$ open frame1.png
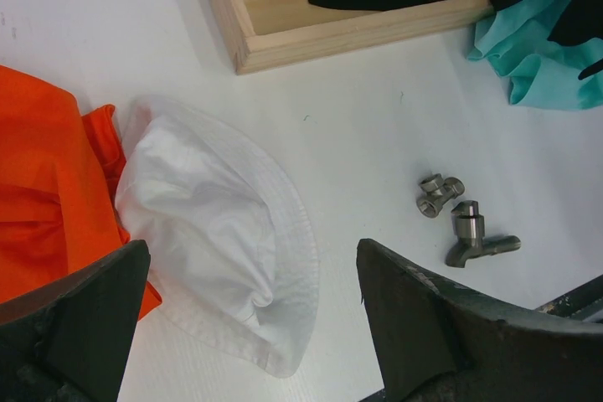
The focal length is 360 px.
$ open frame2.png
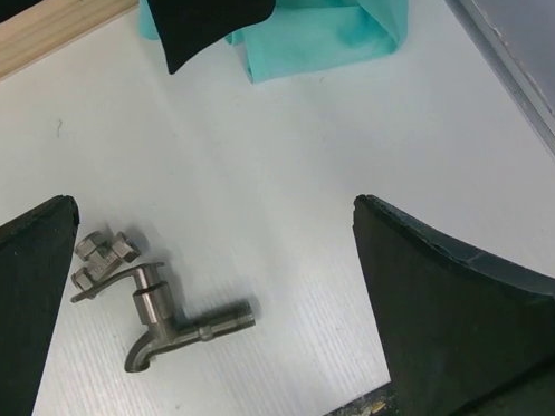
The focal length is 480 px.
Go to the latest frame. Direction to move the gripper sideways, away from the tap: right.
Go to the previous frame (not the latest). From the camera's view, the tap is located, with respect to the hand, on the right.
